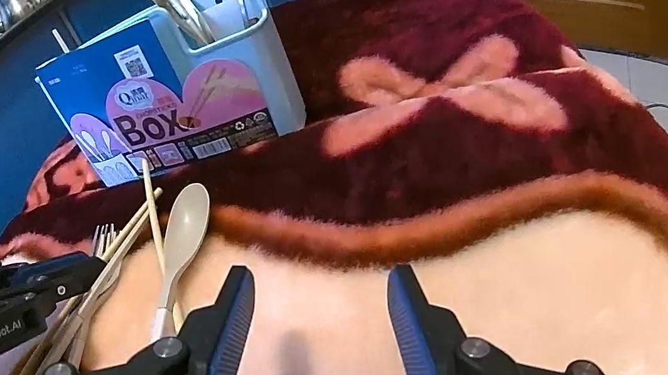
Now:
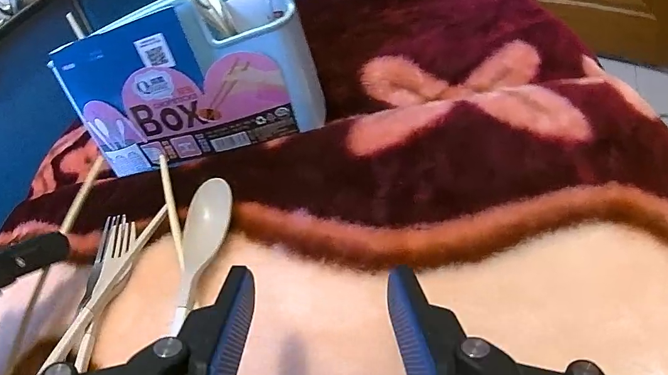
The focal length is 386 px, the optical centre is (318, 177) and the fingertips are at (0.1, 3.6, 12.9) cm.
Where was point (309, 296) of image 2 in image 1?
[286, 296]
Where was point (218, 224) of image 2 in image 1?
[197, 228]
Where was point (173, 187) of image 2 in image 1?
[155, 194]
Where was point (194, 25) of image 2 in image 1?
[170, 36]
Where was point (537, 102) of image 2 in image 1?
[514, 95]
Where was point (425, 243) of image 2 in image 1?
[396, 239]
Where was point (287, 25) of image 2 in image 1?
[260, 31]
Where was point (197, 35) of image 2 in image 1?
[173, 45]
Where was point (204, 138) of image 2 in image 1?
[186, 146]
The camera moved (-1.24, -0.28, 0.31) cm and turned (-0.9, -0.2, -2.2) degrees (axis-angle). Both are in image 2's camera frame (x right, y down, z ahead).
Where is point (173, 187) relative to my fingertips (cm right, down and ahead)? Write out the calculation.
Same point in image 1: (155, 194)
Lens distortion: too large to triangulate
Depth by eye ≈ 25.1 cm
Right of the camera ≈ -10.0 cm
Down from the camera ≈ 0.7 cm
Offset = (right, down, depth) − fingertips = (-10.0, 0.7, 25.1) − (0.1, 3.6, 12.9) = (-10.1, -2.9, 12.2) cm
Is that point where the fingertips would close? no
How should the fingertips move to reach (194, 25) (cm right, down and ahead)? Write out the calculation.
Same point in image 1: (170, 36)
Lens distortion: too large to triangulate
Depth by eye ≈ 20.4 cm
Right of the camera ≈ -7.3 cm
Down from the camera ≈ -8.9 cm
Offset = (right, down, depth) − fingertips = (-7.3, -8.9, 20.4) − (0.1, 3.6, 12.9) = (-7.4, -12.5, 7.5) cm
Is that point where the fingertips would close? no
